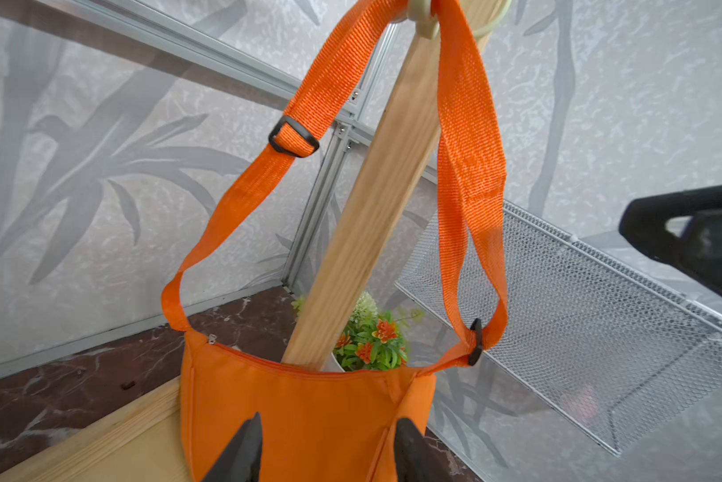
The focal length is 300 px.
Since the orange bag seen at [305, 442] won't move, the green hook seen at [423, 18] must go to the left in the image to meet it.
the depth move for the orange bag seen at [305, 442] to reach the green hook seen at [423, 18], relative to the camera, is closer
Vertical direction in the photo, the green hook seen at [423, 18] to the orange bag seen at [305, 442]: down.
